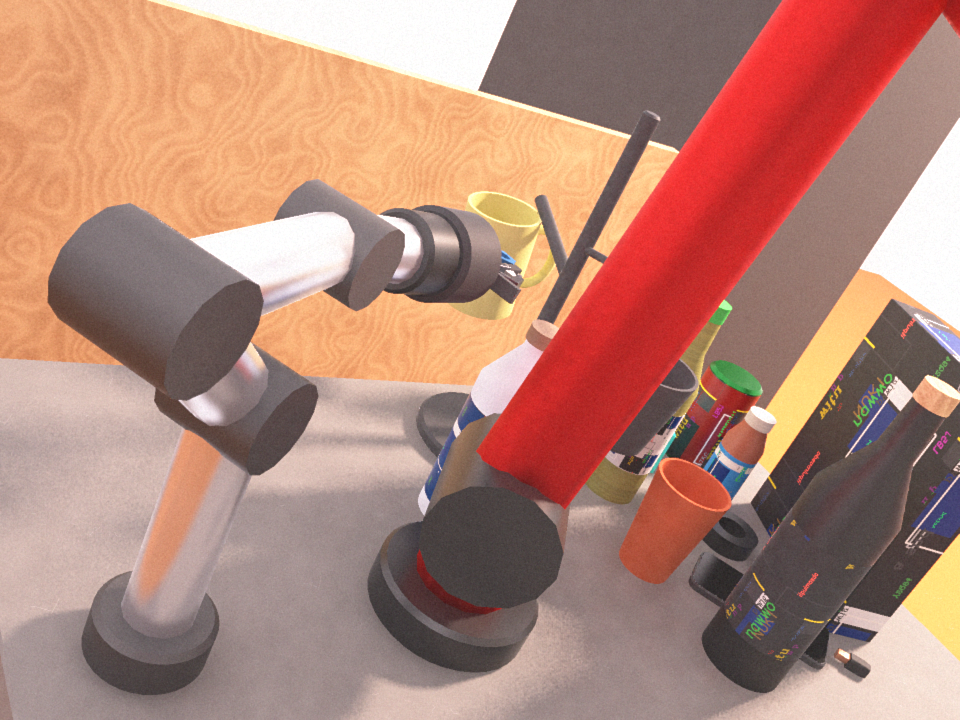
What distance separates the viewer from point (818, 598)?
798mm

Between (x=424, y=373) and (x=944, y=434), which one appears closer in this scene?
(x=944, y=434)

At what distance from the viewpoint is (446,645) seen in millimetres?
703

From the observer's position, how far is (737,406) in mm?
1101

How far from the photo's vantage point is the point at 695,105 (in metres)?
1.76

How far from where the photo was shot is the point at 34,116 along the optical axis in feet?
3.08

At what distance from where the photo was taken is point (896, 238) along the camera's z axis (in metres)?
5.50

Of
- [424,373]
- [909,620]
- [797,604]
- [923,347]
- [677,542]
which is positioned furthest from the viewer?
[424,373]

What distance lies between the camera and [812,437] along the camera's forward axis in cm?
107.5

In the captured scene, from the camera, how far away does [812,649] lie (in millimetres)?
924

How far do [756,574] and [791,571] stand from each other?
0.04 m

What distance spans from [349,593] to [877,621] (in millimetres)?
550

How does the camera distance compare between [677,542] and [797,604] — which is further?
[677,542]

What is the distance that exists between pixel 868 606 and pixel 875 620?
0.93 inches

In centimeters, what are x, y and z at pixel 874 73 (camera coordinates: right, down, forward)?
(21.5, -15.6, 54.1)

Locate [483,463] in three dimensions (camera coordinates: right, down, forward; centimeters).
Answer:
(0.2, 7.2, 68.7)

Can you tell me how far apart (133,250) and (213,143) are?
69.1 centimetres
